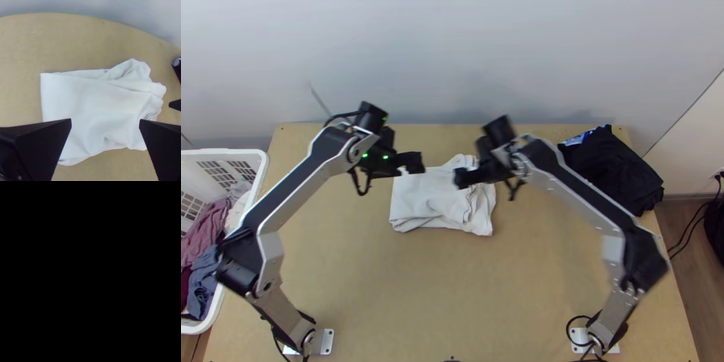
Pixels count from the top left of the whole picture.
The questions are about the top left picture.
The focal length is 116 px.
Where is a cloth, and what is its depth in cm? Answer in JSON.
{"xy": [86, 107], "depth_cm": 23.3}
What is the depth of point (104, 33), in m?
0.322
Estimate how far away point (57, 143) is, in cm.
7.8
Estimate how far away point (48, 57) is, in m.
0.240
